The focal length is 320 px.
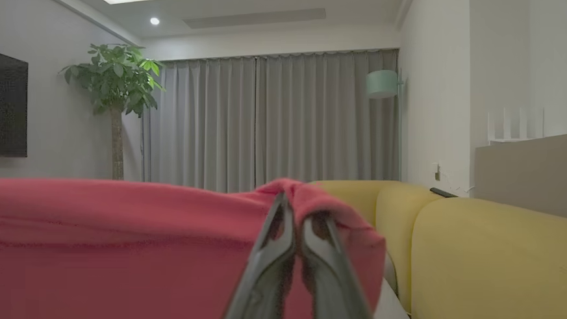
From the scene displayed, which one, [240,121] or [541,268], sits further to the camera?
[240,121]

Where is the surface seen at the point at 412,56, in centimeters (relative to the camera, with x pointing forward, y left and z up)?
(274.3, -111.3, 88.3)

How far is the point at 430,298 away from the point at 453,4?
155.2 centimetres

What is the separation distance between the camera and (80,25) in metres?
3.031

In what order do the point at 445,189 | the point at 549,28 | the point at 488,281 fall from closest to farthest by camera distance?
the point at 488,281
the point at 549,28
the point at 445,189

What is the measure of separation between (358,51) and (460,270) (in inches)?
120.15

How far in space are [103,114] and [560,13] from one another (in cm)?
355.6

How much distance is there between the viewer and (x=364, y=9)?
3151 millimetres

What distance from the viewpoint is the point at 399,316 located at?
0.914 metres

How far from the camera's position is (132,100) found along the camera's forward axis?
302.0 cm

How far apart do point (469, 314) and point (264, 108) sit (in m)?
3.131

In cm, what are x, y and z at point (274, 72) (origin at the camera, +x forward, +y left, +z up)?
(361.1, 9.8, 96.6)

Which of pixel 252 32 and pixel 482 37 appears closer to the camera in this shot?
pixel 482 37

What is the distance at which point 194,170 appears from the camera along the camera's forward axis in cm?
370.8

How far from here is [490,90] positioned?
1.446 meters

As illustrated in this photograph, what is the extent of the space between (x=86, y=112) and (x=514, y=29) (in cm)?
332.3

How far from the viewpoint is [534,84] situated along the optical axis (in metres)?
1.390

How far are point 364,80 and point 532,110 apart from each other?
2174 mm

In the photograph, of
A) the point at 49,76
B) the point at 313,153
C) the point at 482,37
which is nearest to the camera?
the point at 482,37

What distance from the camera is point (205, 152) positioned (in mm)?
3698

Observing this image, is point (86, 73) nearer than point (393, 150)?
Yes

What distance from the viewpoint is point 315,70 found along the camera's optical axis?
3533 mm

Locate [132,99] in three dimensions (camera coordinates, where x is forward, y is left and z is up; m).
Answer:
(3.025, 1.394, 0.550)
